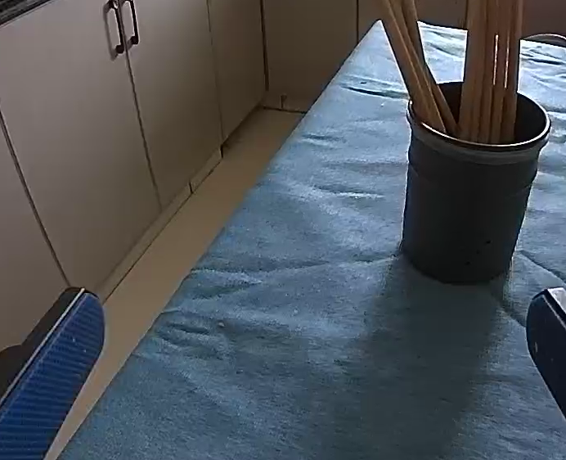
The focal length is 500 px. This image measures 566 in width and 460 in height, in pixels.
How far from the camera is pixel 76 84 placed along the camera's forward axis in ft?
3.12

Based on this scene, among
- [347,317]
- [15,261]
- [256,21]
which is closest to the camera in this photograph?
[347,317]

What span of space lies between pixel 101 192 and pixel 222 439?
100.1cm

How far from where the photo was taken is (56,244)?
3.351 feet

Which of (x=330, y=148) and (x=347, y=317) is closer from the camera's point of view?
(x=347, y=317)

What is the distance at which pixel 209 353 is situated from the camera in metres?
0.27

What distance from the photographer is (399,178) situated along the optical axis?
37.9 cm

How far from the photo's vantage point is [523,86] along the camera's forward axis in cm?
48.9

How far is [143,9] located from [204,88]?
1.323ft

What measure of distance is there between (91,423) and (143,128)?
108.1 centimetres

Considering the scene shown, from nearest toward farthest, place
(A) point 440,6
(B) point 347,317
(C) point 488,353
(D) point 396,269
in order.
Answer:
(C) point 488,353
(B) point 347,317
(D) point 396,269
(A) point 440,6

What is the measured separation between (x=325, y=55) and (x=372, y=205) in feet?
4.88

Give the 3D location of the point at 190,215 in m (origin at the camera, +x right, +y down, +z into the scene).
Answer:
(-0.271, -0.038, 1.470)

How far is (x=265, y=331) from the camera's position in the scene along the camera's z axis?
27.6cm

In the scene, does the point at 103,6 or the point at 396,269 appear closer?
the point at 396,269

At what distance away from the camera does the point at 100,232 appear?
115.8cm

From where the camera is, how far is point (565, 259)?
301 millimetres

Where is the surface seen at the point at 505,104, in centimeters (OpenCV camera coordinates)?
(13.1, -7.1, 26.9)

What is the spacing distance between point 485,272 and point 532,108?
0.335ft

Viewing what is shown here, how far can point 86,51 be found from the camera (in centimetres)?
94.8

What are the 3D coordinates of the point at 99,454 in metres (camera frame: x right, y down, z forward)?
(-0.090, 0.113, 0.219)

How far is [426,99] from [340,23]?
149.3 centimetres

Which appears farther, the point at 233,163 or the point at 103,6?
the point at 233,163
